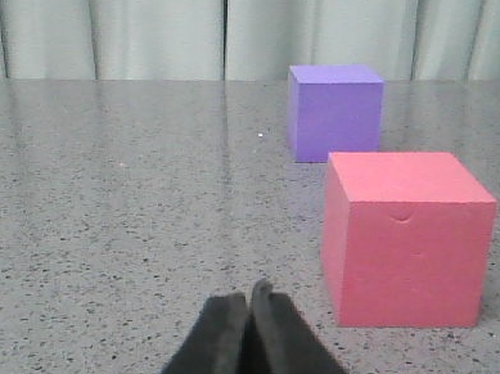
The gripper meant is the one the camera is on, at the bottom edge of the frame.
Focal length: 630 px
**Robot, how far forward along the approach axis is the pink-red cube at x=409, y=217 from your fingertips? Tell me briefly.**
138 mm forward.

**What's the remaining forward stroke to the purple cube at x=336, y=102? Tell me briefly.**
About 342 mm.

**Hey, is the hand aimed at the purple cube at x=336, y=102 to within about 40 mm? Reply YES or NO.**
NO

**My fingers vs the pink-red cube at x=409, y=217: how far apart, left to right? Tell me briefly.**
68 mm right, more or less.

